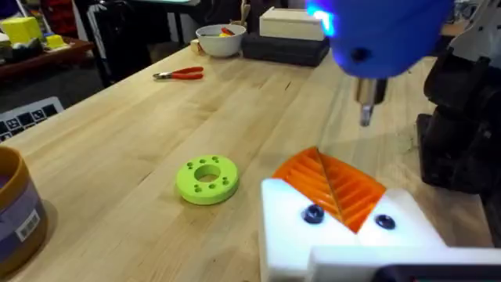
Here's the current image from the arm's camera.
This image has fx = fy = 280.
Measured across, the lime green disc located at x=207, y=175 comes to nine centimetres.
For the lime green disc located at x=207, y=175 versus the white bowl located at x=218, y=46, closer to the camera is the lime green disc.
